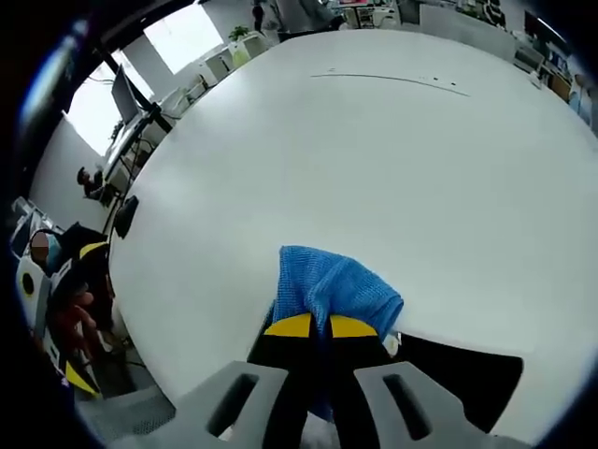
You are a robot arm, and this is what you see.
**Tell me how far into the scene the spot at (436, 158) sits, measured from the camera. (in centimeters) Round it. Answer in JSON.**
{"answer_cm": 16}

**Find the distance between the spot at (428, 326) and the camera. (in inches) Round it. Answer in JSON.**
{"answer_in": 4}

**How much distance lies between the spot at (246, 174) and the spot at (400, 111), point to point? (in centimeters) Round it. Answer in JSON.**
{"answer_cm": 21}

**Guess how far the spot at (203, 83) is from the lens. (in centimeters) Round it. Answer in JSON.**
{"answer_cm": 328}

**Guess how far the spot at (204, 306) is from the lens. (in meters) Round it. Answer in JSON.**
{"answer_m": 0.17}

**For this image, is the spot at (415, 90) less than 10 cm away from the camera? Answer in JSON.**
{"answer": false}

